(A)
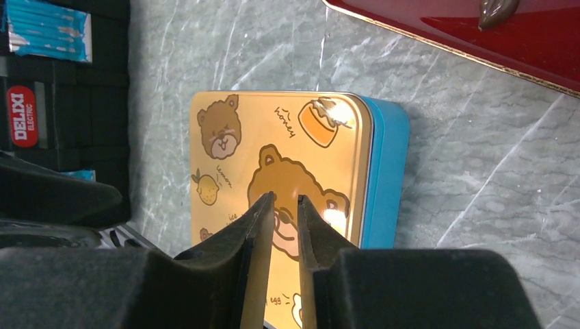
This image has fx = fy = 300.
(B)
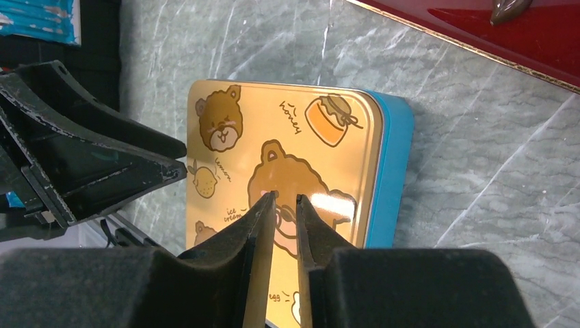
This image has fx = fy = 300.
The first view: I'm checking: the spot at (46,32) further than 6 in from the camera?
Yes.
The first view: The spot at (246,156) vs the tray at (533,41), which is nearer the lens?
The tray at (533,41).
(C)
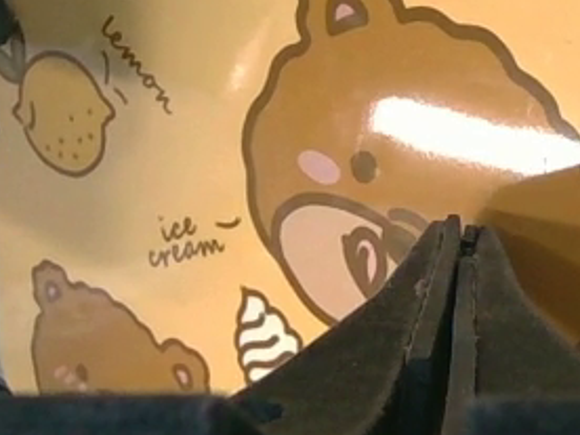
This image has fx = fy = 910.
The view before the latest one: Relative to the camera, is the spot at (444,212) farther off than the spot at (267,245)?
Yes.
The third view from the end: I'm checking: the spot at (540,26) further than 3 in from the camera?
Yes.
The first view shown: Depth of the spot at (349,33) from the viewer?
9.7 in.
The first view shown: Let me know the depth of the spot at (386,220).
8.5 in.
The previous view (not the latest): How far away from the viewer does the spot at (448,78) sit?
8.0 in.
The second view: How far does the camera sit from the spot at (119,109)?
19.2 in.
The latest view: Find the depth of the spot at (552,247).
5.5 in.
